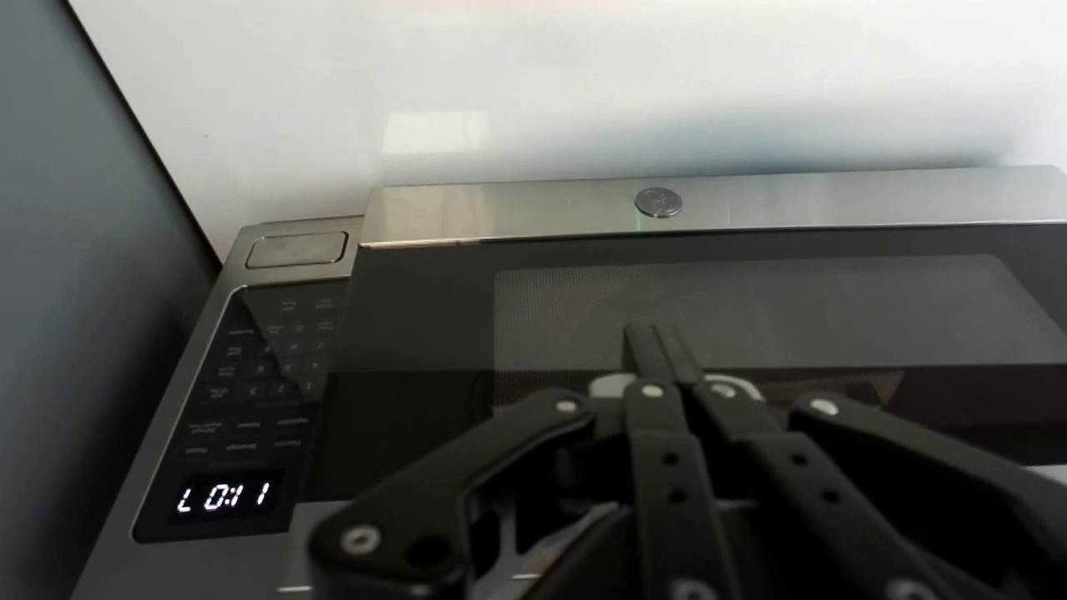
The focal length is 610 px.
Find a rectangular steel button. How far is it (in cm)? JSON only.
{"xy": [317, 248], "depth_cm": 42.2}
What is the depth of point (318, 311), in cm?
38.4
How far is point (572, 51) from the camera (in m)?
0.39
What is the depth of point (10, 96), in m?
0.32
